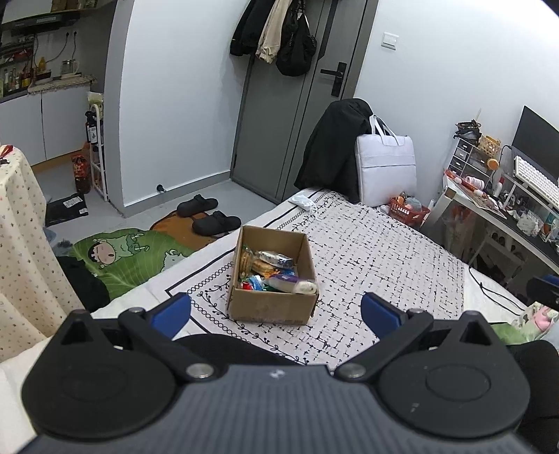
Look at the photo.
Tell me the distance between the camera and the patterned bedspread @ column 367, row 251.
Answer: 747 mm
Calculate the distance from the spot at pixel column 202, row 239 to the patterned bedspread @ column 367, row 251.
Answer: 892 mm
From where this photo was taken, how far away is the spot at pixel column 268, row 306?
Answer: 455 mm
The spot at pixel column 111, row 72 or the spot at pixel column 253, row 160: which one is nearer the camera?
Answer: the spot at pixel column 111, row 72
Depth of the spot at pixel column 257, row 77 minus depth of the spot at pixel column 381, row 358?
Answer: 1477 mm
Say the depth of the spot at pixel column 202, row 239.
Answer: 1341 mm
